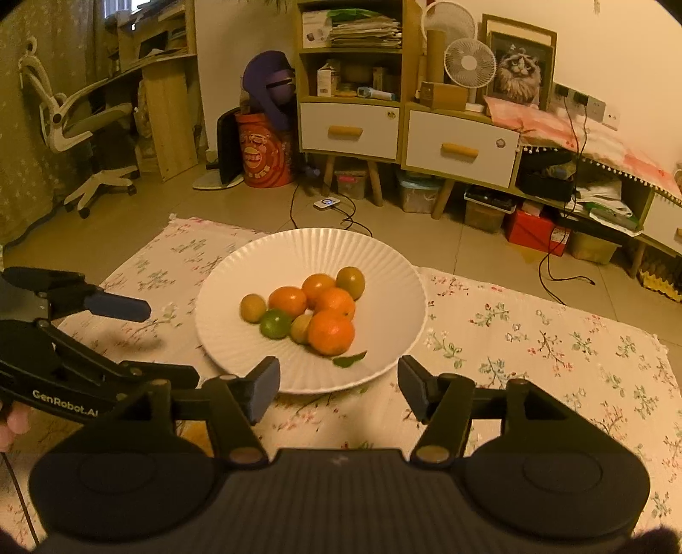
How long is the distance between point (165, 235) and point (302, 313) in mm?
296

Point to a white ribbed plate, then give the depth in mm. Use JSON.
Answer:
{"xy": [239, 281], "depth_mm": 318}

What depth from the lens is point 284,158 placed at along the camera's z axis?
129.3cm

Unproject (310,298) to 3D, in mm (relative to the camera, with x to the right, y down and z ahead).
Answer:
(-26, 9, 301)

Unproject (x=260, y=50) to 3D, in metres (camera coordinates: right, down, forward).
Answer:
(-0.372, -1.136, 1.161)

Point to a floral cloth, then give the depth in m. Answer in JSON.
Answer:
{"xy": [533, 341], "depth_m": 0.285}

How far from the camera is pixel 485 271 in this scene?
902 mm

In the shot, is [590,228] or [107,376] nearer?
[107,376]

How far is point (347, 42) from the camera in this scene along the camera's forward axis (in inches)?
31.51

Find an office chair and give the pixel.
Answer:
[85,124]

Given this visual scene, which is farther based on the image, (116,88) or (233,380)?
(116,88)

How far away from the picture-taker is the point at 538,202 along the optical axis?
90.4 centimetres

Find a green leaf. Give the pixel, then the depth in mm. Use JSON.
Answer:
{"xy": [350, 360], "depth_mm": 241}

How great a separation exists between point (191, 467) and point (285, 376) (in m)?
0.19

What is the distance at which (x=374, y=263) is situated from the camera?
0.34m

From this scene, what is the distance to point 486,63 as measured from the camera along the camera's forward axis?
76.7 centimetres

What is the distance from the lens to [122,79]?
121.4 cm

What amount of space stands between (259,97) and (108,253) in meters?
0.86

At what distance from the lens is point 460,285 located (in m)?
0.34

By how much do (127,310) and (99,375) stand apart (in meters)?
0.10
